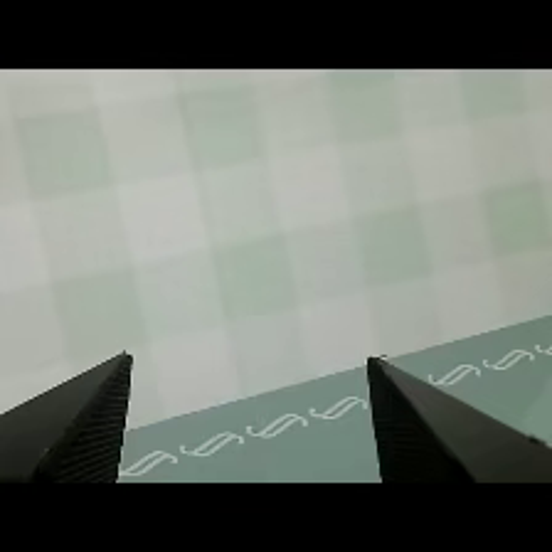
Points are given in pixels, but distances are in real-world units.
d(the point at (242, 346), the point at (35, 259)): 11 cm
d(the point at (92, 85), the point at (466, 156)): 21 cm
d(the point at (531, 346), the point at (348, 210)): 14 cm
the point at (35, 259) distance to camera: 28 cm
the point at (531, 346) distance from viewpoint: 34 cm
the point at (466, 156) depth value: 34 cm
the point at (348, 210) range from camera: 32 cm
